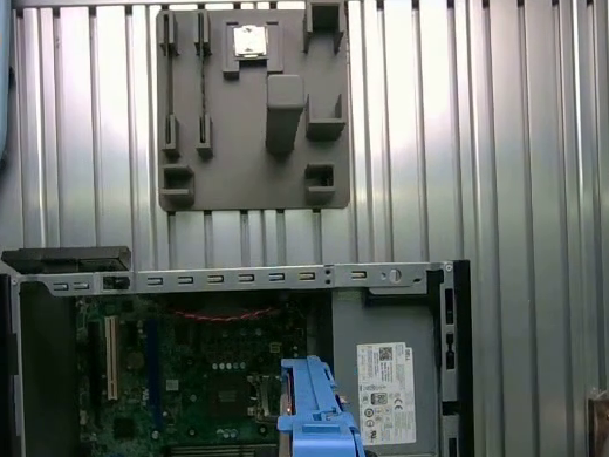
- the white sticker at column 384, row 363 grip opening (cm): 4.2
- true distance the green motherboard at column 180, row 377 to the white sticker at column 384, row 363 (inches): 9.2
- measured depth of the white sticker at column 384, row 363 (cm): 35.4
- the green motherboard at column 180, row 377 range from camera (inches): 19.3
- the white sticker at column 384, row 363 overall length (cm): 7.7
